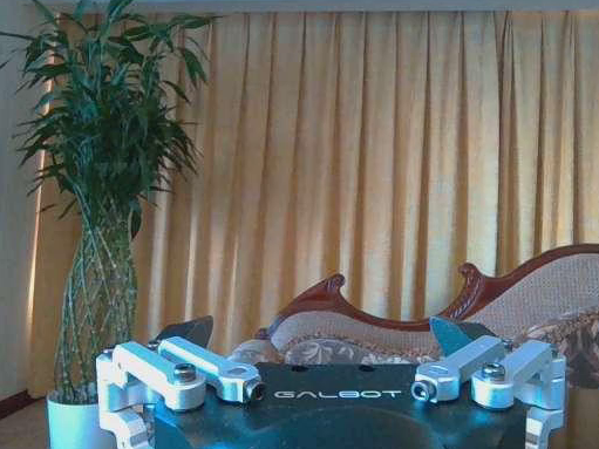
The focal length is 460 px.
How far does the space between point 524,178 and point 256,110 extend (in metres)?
1.534

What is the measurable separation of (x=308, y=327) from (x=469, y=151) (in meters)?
1.349

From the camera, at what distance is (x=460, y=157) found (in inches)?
98.78

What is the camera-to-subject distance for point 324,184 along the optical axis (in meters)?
2.585

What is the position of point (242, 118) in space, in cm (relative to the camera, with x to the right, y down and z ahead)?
(-33.2, -61.1, 266.0)

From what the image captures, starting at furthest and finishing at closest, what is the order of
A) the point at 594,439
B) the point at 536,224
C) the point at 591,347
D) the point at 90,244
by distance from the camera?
the point at 536,224 → the point at 90,244 → the point at 591,347 → the point at 594,439

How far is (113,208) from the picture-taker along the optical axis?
200.5 cm

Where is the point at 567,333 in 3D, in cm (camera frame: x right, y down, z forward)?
(97.4, 39.6, 166.7)

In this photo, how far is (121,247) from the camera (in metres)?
2.055

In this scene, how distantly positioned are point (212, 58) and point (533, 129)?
1.858m

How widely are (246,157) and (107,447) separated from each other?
5.186 ft

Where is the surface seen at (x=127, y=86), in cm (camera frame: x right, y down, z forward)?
(-80.2, -64.5, 213.1)

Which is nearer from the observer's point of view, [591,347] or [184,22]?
[591,347]

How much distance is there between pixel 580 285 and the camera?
1858 millimetres

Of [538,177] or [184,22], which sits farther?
[538,177]

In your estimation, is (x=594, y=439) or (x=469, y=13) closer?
(x=594, y=439)

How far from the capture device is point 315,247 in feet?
8.433

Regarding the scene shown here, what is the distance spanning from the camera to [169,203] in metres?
2.681

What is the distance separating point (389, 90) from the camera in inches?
101.00

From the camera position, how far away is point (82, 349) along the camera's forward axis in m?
2.078

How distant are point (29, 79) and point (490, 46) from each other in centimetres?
257.3

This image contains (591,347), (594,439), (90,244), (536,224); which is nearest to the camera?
(594,439)

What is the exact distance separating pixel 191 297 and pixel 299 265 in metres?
0.637
